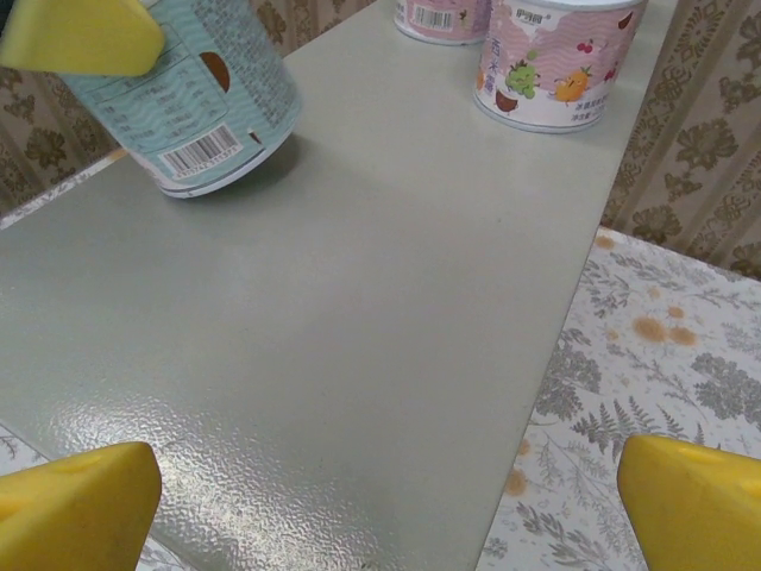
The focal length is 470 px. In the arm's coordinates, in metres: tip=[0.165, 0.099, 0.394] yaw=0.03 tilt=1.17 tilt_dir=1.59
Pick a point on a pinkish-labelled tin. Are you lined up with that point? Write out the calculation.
Pinkish-labelled tin: pixel (553, 56)
Where the gripper would land if it went straight down: (386, 512)
Error right in the image ≈ 0.080 m
Error up in the image ≈ 0.187 m
Image right, in the arm's axes = (cos(yaw), sin(yaw)) = (cos(0.03), sin(0.03)) = (1.000, 0.030)
Image up, in the arm's axes = (-sin(yaw), cos(yaw)) = (-0.030, 1.000)
Move = error right × image right + error up × image up = 0.080 × (1.000, 0.030) + 0.187 × (-0.030, 1.000) = (0.074, 0.189) m
Goal = tip + move = (0.165, 0.099) + (0.074, 0.189) = (0.239, 0.288) m
Length of the move = √(0.074² + 0.189²) = 0.203 m
Lined up (within 0.02 m)? 0.203 ≥ 0.02, so no
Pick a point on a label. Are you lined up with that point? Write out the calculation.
Label: pixel (215, 106)
Where the gripper would land if it went straight down: (386, 512)
Error right in the image ≈ -0.058 m
Error up in the image ≈ 0.118 m
Image right, in the arm's axes = (cos(yaw), sin(yaw)) = (cos(0.03), sin(0.03)) = (1.000, 0.030)
Image up, in the arm's axes = (-sin(yaw), cos(yaw)) = (-0.030, 1.000)
Move = error right × image right + error up × image up = -0.058 × (1.000, 0.030) + 0.118 × (-0.030, 1.000) = (-0.062, 0.116) m
Goal = tip + move = (0.165, 0.099) + (-0.062, 0.116) = (0.103, 0.215) m
Length of the move = √((-0.062)² + 0.116²) = 0.132 m
Lined up (within 0.02 m)? 0.132 ≥ 0.02, so no
